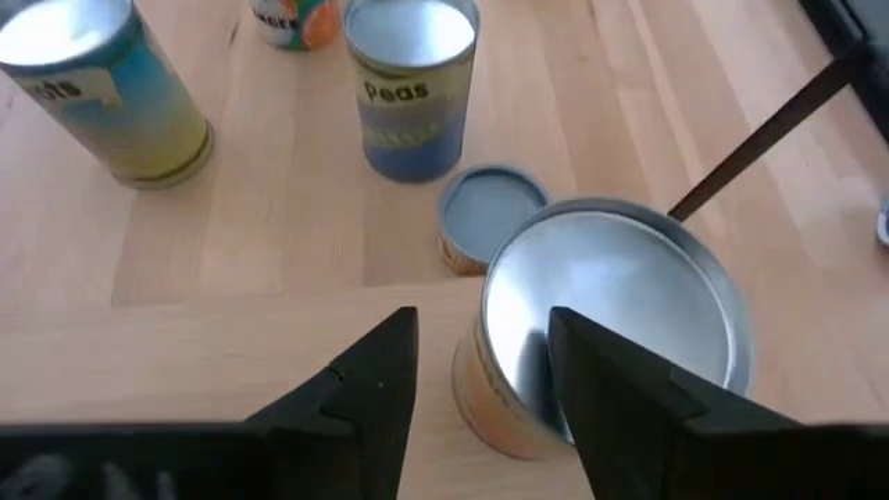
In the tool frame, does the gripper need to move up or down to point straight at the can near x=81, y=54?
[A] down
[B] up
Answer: [B]
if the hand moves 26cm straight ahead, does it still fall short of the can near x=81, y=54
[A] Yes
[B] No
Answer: [B]
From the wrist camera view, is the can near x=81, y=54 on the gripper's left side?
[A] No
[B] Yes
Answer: [B]
